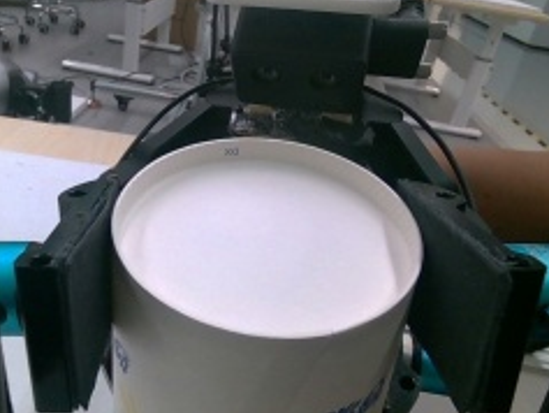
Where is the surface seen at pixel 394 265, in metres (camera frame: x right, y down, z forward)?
(0.020, 0.010, 0.087)

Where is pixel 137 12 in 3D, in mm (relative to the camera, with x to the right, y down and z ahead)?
(-664, -939, 2378)

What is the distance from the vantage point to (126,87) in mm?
2447

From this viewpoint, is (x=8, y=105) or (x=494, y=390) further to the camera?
(x=8, y=105)

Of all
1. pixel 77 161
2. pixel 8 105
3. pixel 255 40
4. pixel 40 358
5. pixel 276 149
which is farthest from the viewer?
pixel 8 105

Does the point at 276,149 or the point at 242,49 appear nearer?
the point at 276,149

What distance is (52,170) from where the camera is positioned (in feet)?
1.324

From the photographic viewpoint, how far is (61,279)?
0.221ft

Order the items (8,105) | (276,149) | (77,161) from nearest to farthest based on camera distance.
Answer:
(276,149)
(77,161)
(8,105)

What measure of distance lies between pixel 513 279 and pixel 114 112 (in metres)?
2.231

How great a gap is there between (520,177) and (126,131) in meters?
1.895

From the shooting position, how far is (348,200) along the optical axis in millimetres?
98

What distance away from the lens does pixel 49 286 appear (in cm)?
6.7

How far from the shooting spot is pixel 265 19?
0.153m

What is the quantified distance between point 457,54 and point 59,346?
325.5cm

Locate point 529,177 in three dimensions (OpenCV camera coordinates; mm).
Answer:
(130, -15, 278)

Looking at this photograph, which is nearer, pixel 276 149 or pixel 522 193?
pixel 276 149

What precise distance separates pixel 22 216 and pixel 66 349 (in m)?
0.307

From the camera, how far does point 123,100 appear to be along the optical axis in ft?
7.276

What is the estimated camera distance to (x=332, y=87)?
0.531 feet

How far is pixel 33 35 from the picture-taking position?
9.776ft

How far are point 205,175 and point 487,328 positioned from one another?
0.185ft

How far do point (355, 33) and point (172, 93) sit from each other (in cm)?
239.9
